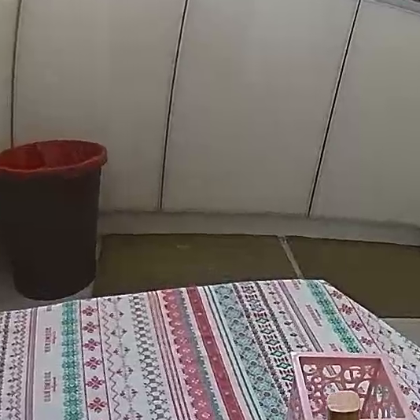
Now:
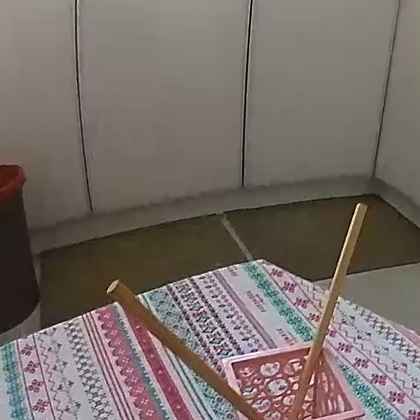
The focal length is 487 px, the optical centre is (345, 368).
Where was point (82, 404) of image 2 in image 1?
[134, 370]
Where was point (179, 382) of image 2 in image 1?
[231, 371]
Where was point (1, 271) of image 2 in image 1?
[64, 241]
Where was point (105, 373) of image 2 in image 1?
[162, 348]
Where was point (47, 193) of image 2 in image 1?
[121, 179]
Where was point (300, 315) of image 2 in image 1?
[353, 336]
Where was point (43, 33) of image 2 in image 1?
[149, 25]
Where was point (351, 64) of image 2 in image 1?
out of view
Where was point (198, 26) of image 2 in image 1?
[295, 52]
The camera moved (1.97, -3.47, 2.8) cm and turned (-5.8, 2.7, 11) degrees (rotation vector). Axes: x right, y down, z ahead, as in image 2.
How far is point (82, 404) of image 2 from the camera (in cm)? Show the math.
Same point in image 1: (134, 370)
Lens distortion: too large to triangulate
Depth ≈ 41.0 cm
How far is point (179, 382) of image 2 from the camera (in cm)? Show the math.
Same point in image 1: (231, 371)
Lens distortion: too large to triangulate
Depth ≈ 44.7 cm
